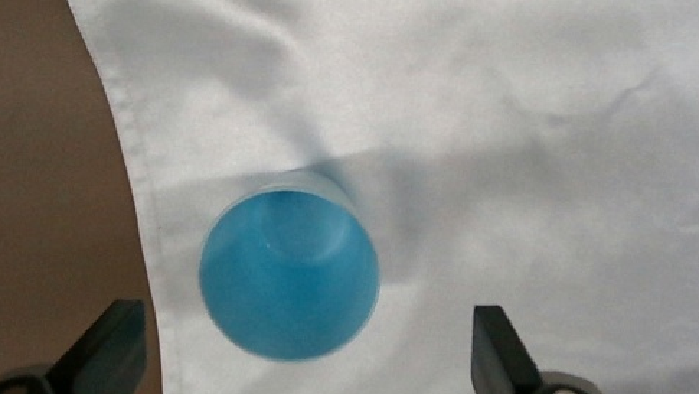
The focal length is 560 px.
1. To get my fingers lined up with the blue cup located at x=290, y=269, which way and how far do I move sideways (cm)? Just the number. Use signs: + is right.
-2.0
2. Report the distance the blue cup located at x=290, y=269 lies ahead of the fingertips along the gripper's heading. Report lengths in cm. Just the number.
14.3
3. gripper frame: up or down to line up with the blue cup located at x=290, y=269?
down
